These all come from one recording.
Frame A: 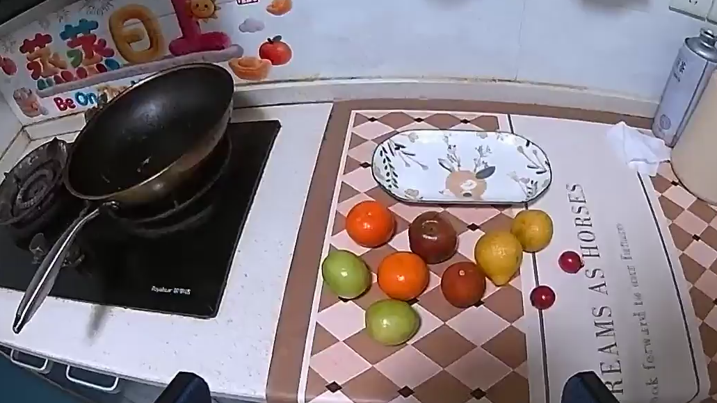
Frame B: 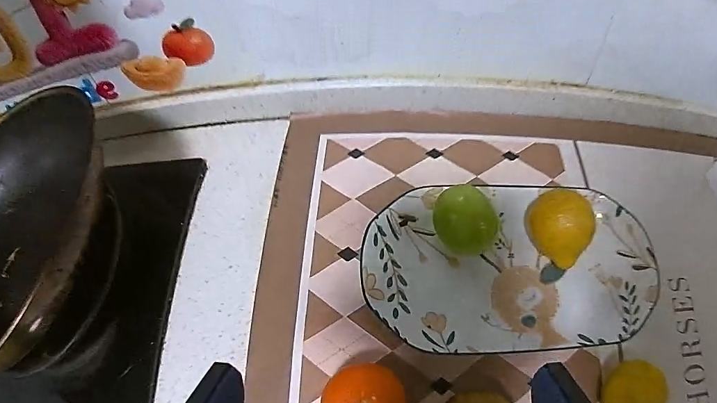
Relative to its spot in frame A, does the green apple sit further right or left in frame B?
right
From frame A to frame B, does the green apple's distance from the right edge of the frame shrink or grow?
shrink
